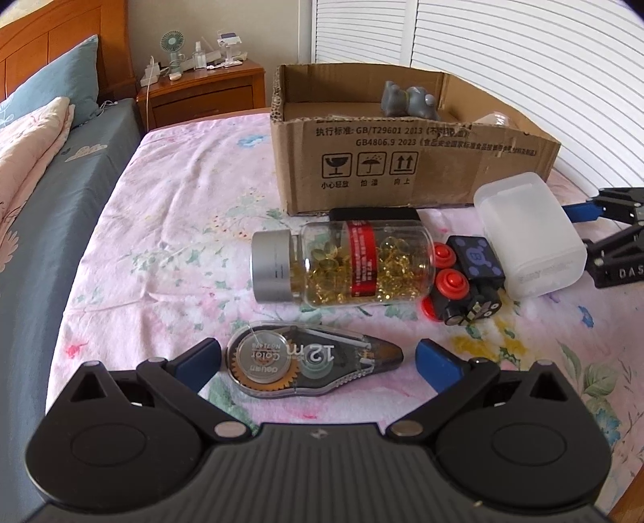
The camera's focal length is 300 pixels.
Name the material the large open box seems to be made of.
Brown corrugated cardboard

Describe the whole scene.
A bed with floral and blue-grey fabric holds an open cardboard box, a clear bottle of golden capsules, a correction-tape-like dispenser, a translucent white container and a black and red toy. Behind it are a wooden headboard, a nightstand with small items and white louvered panels. Black gripper parts show at the bottom and right edges.

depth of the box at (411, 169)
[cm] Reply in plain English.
It's about 20.1 cm away.

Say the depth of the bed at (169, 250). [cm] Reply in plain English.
20.0 cm from the camera.

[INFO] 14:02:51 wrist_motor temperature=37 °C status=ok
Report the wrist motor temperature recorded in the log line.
The wrist motor temperature is 37 °C.

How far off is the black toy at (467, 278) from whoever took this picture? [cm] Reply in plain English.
I'd say 15.1 cm.

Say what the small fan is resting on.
The small fan is on the wooden nightstand.

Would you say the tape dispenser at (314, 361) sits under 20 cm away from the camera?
Yes

